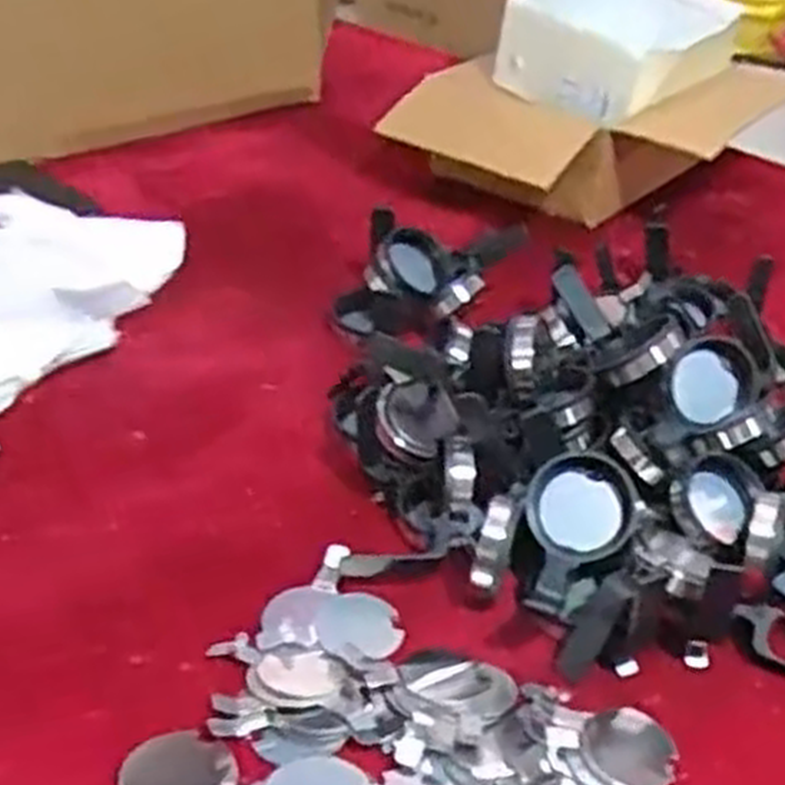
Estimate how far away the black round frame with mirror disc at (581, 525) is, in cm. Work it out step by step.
Edges: (598, 452), (544, 616)
Actual size ~ 11.4 cm
Size in the image = sqrt((598 - 544)**2 + (616 - 452)**2) = 173 px
Focal length ~ 1060 px
Depth = focal length * actual size / size in the image = 1060 * 11.4 / 173 = 69.8 cm
